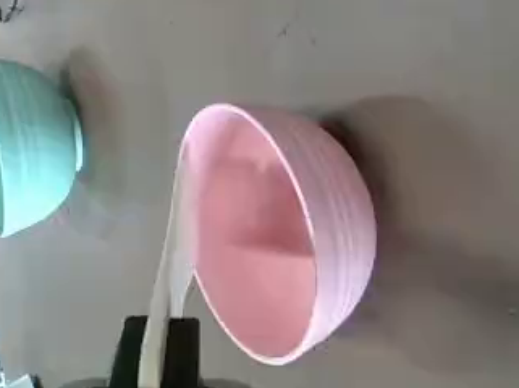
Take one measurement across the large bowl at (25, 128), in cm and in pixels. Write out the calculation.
Actual size: about 16.6 cm
Edge pixels: (17, 63), (34, 224)
Apparent size = sqrt((34 - 17)^2 + (224 - 63)^2) = 162 px
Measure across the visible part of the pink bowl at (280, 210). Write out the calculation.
Actual size: about 9.9 cm
Edge pixels: (256, 109), (307, 349)
Apparent size = sqrt((307 - 256)^2 + (349 - 109)^2) = 245 px
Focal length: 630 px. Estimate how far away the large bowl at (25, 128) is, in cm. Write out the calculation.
Depth = focal length * actual size / apparent size = 630 * 16.6 / 162 = 64.6 cm
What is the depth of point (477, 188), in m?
0.234
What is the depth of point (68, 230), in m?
0.807
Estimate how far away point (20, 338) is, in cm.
136.4
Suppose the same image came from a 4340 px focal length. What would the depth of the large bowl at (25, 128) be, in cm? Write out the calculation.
Depth = focal length * actual size / apparent size = 4340 * 16.6 / 162 = 444.7 cm
